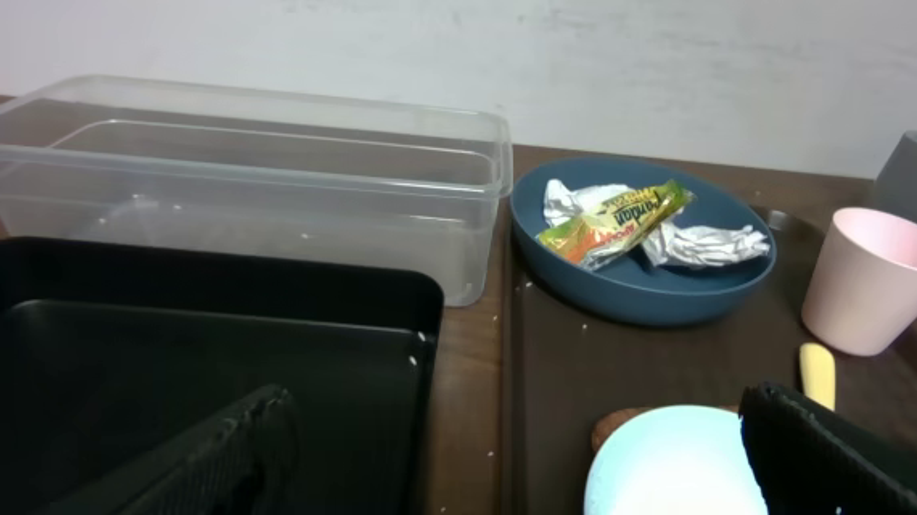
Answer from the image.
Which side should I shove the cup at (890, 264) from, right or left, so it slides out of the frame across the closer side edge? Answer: left
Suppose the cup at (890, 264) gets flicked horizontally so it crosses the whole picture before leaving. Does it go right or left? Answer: left
